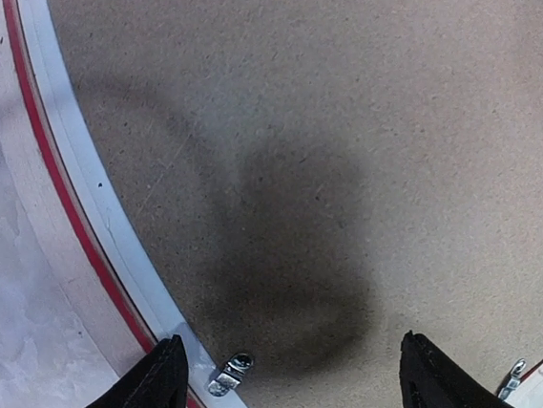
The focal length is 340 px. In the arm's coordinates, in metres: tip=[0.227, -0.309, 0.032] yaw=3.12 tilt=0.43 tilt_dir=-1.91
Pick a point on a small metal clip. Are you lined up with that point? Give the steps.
Small metal clip: pixel (228, 378)
Where the gripper would land: (285, 335)
Offset right in the image ≈ -0.021 m
Offset up in the image ≈ -0.018 m
Image right, in the arm's axes = (cos(yaw), sin(yaw)) = (cos(3.12), sin(3.12)) = (-1.000, 0.022)
Image up, in the arm's axes = (-sin(yaw), cos(yaw)) = (-0.022, -1.000)
Move = offset right × image right + offset up × image up = -0.021 × (-1.000, 0.022) + (-0.018) × (-0.022, -1.000) = (0.021, 0.018) m
New position = tip + move = (0.227, -0.309) + (0.021, 0.018) = (0.248, -0.291) m
Length of the move = √(0.021² + 0.018²) = 0.028 m
Lined up (within 0.02 m)? 0.028 ≥ 0.02, so no
